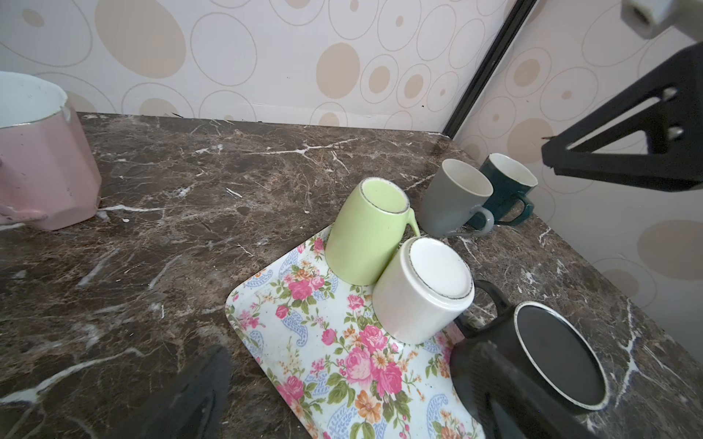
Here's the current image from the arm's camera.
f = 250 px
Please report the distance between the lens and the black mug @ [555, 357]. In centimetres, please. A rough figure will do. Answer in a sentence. The camera sees the black mug @ [555, 357] at a depth of 20 cm.
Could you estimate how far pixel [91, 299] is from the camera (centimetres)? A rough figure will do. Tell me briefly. Pixel [91, 299] is at a depth of 22 cm.
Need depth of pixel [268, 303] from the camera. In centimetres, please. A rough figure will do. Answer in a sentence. From the look of it, pixel [268, 303] is 26 cm from the camera.
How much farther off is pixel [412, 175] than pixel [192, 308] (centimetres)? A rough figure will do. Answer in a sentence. The difference in camera distance, pixel [412, 175] minus pixel [192, 308], is 29 cm.
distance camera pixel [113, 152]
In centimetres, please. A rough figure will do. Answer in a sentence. From where the picture was taken, pixel [113, 152] is about 33 cm away.
